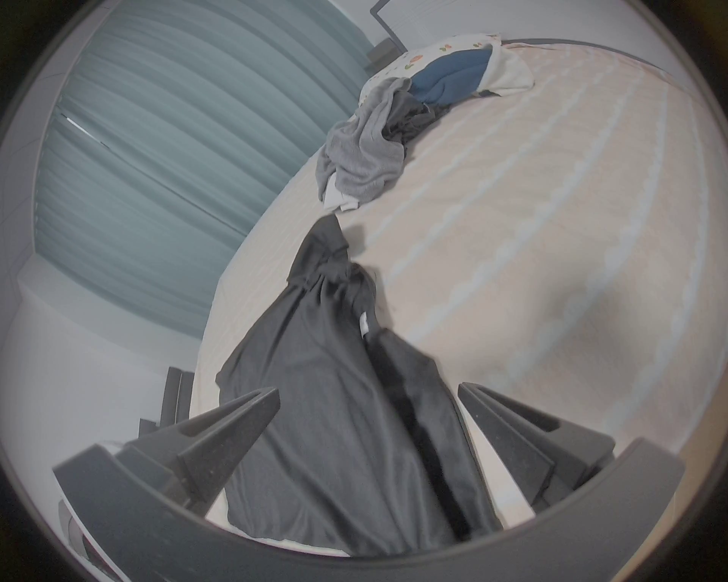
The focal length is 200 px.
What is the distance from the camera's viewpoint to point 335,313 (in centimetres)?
21.7

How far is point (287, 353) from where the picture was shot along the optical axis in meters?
0.290

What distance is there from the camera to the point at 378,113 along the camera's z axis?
0.266 meters

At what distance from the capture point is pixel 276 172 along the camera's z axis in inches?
47.76

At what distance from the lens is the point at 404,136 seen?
1.042 feet

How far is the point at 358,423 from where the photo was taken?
16.7cm

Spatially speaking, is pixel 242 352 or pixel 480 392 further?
pixel 242 352

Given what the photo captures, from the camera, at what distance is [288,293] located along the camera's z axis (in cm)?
35.0

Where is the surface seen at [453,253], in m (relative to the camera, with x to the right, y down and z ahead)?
(0.090, -0.038, 0.185)

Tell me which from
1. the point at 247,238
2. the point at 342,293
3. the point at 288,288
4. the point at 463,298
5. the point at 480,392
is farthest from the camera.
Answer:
the point at 247,238

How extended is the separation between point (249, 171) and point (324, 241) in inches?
54.91

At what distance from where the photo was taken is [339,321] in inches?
8.29

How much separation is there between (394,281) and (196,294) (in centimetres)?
220.4

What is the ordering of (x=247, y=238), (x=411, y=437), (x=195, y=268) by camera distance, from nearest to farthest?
1. (x=411, y=437)
2. (x=247, y=238)
3. (x=195, y=268)

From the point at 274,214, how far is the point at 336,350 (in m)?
0.875

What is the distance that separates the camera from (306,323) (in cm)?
25.6

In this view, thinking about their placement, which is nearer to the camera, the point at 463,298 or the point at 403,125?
the point at 463,298

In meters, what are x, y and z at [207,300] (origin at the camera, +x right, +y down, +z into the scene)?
(-1.605, 0.092, 1.702)

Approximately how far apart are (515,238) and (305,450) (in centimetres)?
32.0

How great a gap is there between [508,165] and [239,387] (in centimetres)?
59.4

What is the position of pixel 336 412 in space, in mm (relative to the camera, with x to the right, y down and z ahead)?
(-29, 129, 190)

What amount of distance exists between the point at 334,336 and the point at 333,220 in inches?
6.07

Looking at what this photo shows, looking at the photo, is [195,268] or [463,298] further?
[195,268]
